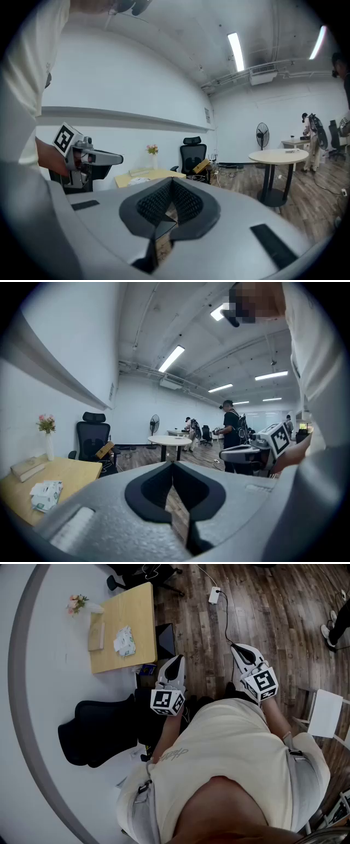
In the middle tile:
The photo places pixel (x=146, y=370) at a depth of 2.97 m.
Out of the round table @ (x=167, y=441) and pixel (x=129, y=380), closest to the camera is the round table @ (x=167, y=441).
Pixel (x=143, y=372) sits 3.27 m from the camera.
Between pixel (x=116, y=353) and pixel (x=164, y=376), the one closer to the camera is pixel (x=116, y=353).
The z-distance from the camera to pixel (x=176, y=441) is 1.67 m.
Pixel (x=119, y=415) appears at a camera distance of 3.04 m.
